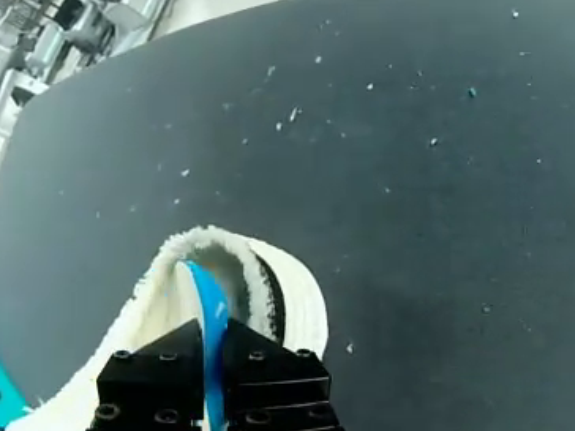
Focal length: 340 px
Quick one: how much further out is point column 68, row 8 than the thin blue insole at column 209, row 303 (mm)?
Approx. 1459 mm
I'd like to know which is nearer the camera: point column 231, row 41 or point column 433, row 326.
Point column 433, row 326
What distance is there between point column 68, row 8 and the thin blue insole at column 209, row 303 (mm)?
Approx. 2463 mm
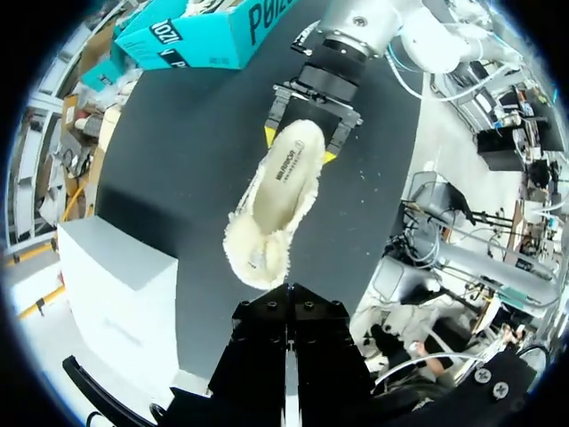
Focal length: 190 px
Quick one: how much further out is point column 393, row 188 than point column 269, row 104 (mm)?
Approx. 46 mm
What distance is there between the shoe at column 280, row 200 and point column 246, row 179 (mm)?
Approx. 69 mm
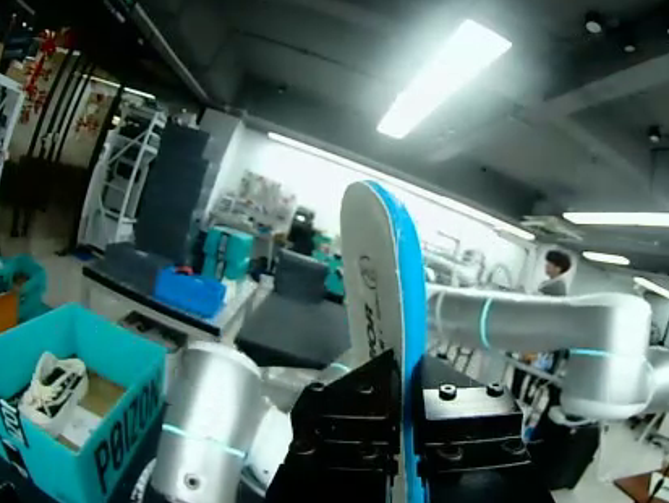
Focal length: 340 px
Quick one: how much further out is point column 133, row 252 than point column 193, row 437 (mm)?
Approx. 1415 mm
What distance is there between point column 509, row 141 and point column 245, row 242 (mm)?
Approx. 2925 mm
